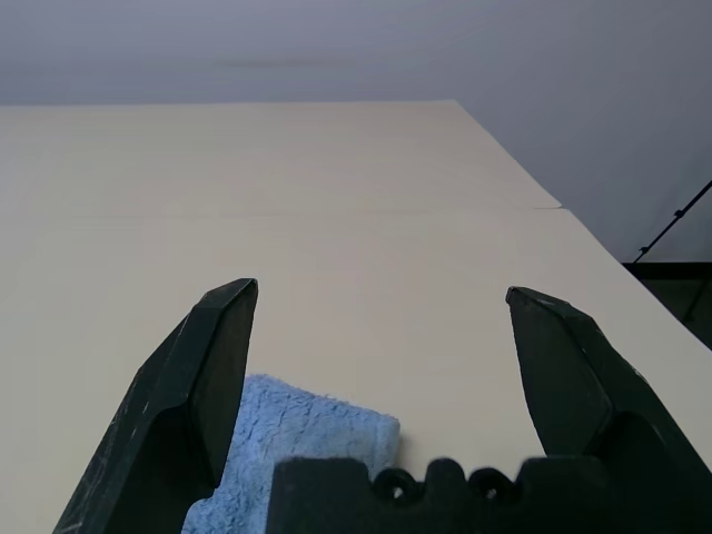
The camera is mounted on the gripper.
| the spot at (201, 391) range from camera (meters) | 0.078 |
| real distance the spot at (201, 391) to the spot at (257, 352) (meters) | 0.225 |
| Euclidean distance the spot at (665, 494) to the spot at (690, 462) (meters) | 0.007 |
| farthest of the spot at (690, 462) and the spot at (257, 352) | spot at (257, 352) |
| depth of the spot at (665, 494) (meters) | 0.069 |
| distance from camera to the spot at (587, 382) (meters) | 0.085 |
